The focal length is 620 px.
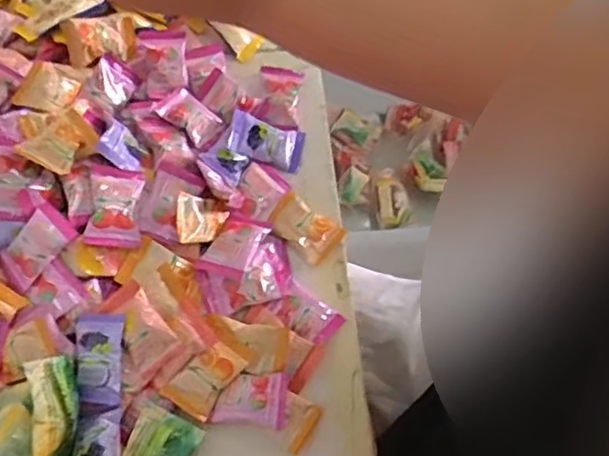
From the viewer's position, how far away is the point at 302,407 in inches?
16.02

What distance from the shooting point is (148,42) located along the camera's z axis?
0.48 m

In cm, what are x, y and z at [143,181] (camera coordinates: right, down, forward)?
(-11.0, -3.2, 42.8)

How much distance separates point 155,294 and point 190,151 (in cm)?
11.4

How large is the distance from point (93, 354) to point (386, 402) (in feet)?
1.07

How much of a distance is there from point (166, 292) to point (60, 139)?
0.407ft

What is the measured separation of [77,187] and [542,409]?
1.424 ft

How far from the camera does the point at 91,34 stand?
1.547 ft

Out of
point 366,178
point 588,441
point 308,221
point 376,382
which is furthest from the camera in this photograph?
point 366,178

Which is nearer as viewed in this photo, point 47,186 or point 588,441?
point 47,186

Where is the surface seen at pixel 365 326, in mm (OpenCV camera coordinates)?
(62, 99, 630)

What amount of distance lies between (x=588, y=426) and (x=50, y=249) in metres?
0.47

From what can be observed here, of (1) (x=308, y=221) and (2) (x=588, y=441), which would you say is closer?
(1) (x=308, y=221)

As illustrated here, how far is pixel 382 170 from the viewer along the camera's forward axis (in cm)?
124.3

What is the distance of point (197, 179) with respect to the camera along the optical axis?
1.440 feet

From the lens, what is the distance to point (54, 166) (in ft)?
1.34

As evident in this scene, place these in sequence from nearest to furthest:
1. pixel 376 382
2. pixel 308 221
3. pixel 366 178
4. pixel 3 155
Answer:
pixel 3 155 < pixel 308 221 < pixel 376 382 < pixel 366 178

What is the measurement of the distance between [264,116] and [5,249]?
0.21 metres

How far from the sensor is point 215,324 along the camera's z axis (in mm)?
410

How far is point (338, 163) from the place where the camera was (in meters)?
1.25

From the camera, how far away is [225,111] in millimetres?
480

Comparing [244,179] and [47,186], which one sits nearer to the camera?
[47,186]

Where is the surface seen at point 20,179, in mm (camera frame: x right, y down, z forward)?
(-182, -32, 401)
